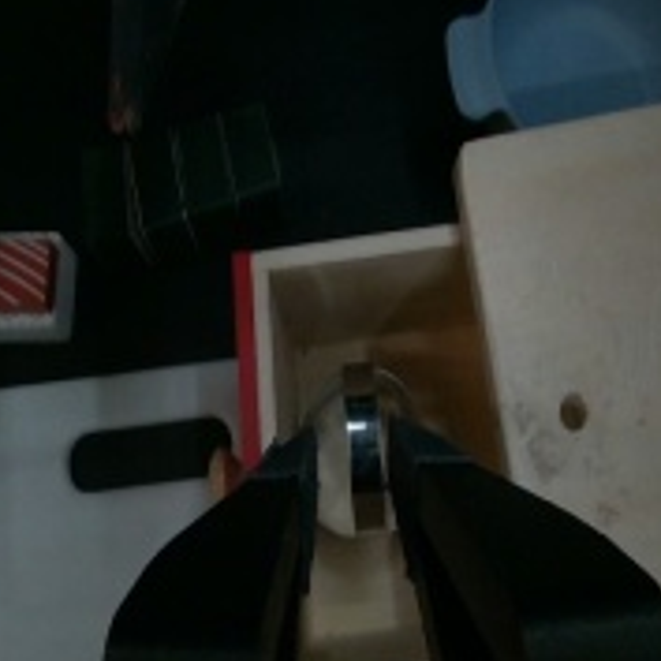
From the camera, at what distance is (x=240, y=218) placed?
27.3 centimetres

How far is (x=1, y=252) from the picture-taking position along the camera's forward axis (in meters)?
0.266

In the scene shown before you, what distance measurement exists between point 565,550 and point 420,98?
0.253m

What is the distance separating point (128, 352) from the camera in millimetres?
280

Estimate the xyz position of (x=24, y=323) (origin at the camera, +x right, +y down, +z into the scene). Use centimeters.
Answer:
(-14.1, -0.2, 26.5)

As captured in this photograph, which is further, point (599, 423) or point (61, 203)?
point (61, 203)

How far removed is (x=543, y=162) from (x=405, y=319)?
0.078 m

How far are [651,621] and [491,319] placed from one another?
10.9 centimetres

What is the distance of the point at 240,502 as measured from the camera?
101mm

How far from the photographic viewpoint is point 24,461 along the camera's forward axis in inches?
10.59

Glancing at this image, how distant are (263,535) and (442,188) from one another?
9.02 inches

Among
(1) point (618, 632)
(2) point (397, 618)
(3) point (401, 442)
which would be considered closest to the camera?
(1) point (618, 632)

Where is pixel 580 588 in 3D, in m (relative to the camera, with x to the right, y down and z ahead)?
(0.032, 0.025, 0.074)

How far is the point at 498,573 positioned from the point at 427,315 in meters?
0.168

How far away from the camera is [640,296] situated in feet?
0.577

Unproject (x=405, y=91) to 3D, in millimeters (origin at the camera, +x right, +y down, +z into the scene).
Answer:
(39, -92, 310)

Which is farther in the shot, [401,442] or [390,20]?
[390,20]

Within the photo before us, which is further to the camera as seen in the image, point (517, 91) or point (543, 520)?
point (517, 91)

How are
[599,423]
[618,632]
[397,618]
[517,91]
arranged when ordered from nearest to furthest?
[618,632] → [599,423] → [397,618] → [517,91]

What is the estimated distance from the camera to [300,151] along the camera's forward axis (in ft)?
0.992

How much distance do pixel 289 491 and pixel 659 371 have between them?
0.123m

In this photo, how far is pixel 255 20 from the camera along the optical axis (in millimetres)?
323

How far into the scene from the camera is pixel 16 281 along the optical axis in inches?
10.32
